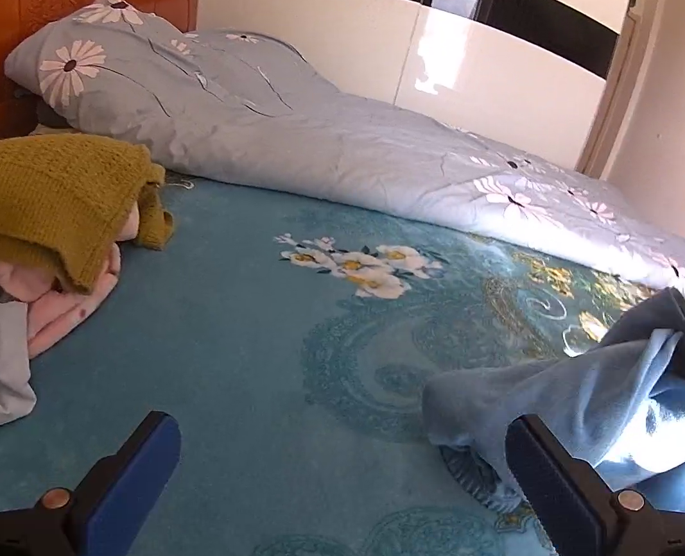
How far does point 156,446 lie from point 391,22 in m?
1.933

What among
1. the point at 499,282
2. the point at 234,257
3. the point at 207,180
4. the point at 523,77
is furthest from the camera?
the point at 523,77

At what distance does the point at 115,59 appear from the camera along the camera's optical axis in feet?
2.038

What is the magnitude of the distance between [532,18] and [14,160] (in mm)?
2058

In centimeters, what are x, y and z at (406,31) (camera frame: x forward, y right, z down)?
(156.6, 29.6, -115.8)

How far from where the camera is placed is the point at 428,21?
1.528 meters

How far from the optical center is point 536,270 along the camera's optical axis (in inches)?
25.59

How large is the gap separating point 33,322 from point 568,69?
86.78 inches

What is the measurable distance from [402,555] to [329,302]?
29.0 cm

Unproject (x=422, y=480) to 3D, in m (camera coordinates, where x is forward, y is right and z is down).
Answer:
(0.280, 0.064, 0.161)

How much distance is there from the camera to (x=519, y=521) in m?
0.254

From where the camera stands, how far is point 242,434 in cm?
28.5

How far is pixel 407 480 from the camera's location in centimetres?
28.0

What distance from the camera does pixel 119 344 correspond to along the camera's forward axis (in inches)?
12.84

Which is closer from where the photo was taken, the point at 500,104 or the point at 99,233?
the point at 99,233

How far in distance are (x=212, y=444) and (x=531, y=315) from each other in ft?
1.485

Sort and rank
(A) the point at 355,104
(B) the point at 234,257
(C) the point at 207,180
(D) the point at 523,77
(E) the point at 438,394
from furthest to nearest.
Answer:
(D) the point at 523,77, (A) the point at 355,104, (C) the point at 207,180, (B) the point at 234,257, (E) the point at 438,394

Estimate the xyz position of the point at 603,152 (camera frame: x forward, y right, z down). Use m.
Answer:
(3.009, 2.458, -1.218)

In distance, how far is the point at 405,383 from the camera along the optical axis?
36.9cm

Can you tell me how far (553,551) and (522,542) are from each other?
0.032 meters

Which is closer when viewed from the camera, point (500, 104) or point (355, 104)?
point (355, 104)

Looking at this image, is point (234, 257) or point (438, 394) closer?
point (438, 394)

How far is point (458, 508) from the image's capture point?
262 millimetres
